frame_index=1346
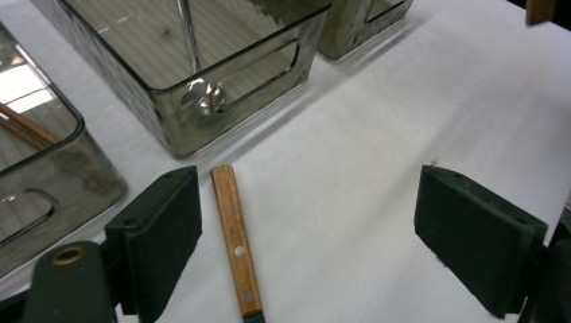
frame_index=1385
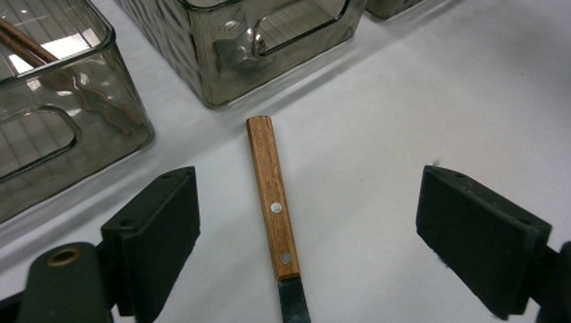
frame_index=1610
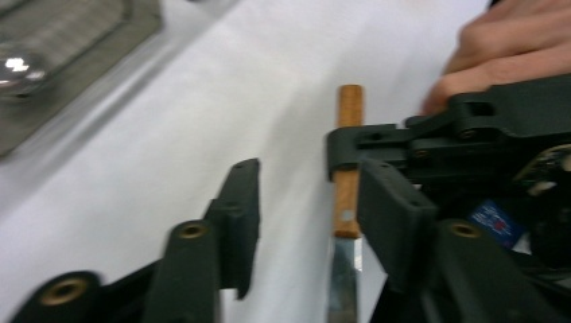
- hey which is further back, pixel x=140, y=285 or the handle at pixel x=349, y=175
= handle at pixel x=349, y=175
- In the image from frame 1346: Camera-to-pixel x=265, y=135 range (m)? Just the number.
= 0.245
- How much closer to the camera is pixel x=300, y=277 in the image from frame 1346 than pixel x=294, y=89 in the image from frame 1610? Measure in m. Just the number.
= 0.048
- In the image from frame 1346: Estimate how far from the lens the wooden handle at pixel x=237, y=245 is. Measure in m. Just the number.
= 0.187
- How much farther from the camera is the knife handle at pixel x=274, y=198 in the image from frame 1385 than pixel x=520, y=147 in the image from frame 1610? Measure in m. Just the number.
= 0.041
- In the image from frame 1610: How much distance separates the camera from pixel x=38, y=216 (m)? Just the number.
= 0.165
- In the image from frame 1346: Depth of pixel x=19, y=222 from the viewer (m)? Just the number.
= 0.181
